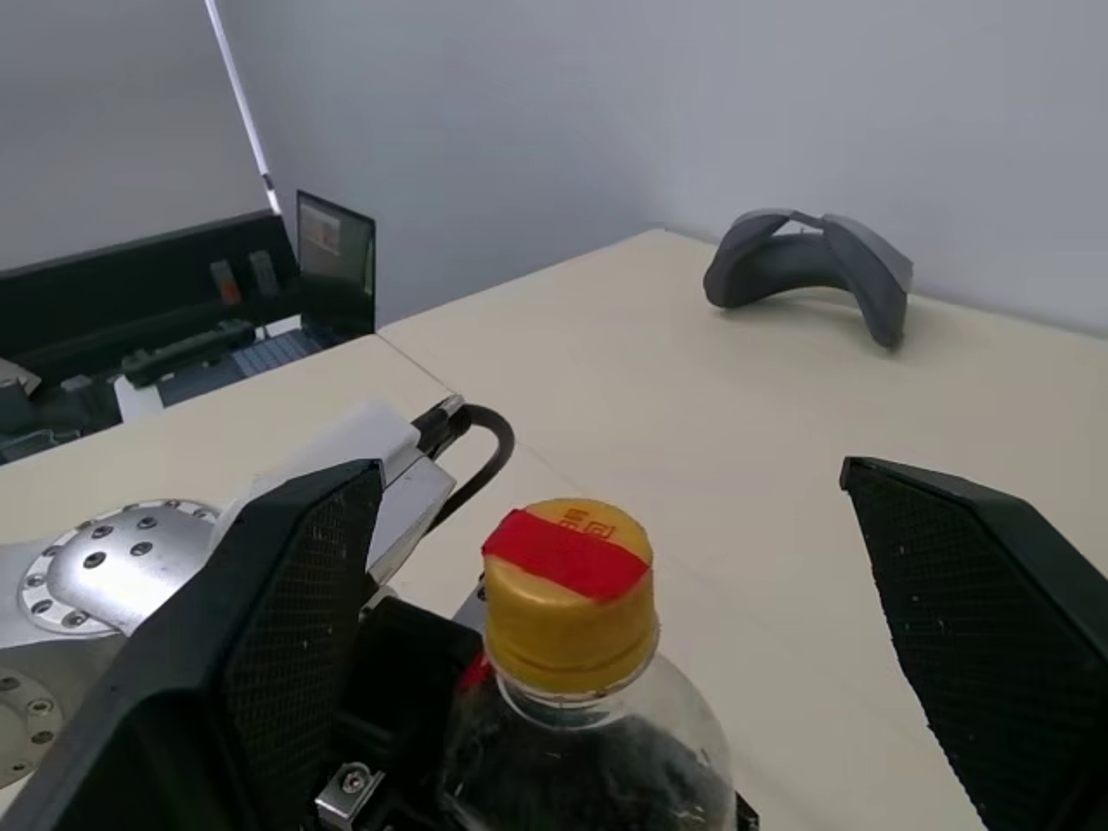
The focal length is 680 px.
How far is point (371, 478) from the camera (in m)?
0.093
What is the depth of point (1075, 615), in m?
0.060
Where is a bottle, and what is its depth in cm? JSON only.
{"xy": [579, 731], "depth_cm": 10.5}
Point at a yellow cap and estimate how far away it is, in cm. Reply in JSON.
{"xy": [572, 627], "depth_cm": 9.1}
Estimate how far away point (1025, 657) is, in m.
0.065
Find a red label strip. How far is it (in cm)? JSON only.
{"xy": [598, 570], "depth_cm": 9.4}
